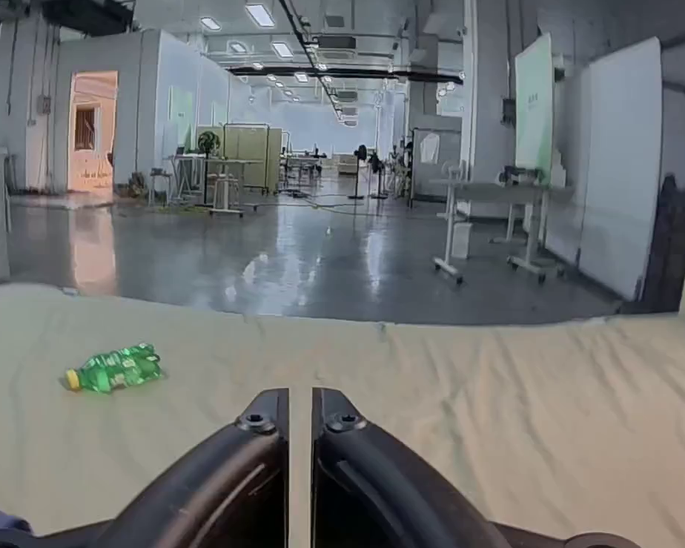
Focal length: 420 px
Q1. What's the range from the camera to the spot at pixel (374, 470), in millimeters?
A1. 77 mm

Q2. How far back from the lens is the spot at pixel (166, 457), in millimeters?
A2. 475 mm

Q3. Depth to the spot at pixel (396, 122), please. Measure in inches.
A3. 270.0 in

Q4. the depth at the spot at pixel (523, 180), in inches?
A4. 129.4 in

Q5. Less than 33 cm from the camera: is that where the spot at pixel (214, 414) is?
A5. nope

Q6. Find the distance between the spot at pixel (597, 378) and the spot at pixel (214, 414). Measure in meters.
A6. 0.696 m

